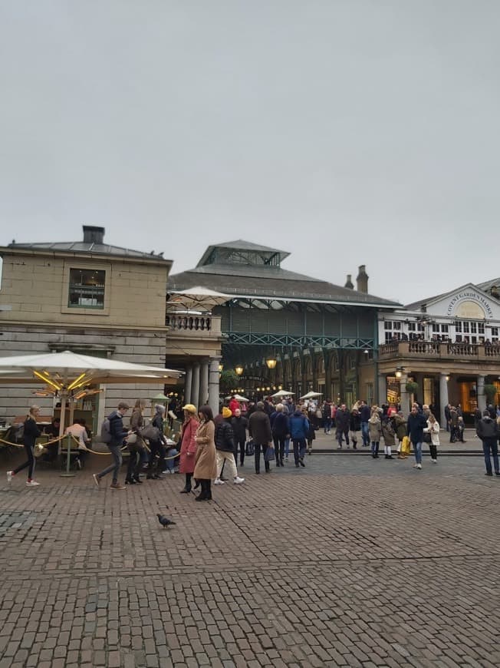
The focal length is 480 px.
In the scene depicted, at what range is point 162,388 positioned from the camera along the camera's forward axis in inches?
838

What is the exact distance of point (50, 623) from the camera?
414 cm

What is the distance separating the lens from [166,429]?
1642cm

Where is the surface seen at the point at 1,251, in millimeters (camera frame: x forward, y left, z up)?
(18812, 9718, 3220)

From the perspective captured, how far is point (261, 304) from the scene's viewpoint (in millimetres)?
35531

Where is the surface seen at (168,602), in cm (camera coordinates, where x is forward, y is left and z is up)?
(461, 78, -256)

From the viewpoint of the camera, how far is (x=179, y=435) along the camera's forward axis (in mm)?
14695

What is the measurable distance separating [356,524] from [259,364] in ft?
154

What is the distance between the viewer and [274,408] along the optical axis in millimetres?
21641

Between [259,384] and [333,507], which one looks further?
[259,384]

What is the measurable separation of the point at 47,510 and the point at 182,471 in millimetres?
2783

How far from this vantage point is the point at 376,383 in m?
36.3

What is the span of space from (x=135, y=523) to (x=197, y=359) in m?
16.8

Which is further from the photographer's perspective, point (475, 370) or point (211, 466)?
point (475, 370)

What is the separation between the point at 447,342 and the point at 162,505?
3085cm

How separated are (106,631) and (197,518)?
12.6ft

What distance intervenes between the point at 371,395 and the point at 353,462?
22.8 m

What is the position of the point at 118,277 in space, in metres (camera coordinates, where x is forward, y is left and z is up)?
(20.02, 5.46, 2.34)

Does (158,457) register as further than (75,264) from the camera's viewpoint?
No

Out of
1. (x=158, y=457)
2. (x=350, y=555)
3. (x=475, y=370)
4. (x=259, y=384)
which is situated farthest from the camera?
(x=259, y=384)

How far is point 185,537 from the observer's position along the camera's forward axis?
6.68m

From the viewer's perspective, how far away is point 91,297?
1991 cm

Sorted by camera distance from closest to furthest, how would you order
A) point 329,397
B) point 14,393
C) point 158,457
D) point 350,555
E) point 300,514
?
point 350,555
point 300,514
point 158,457
point 14,393
point 329,397
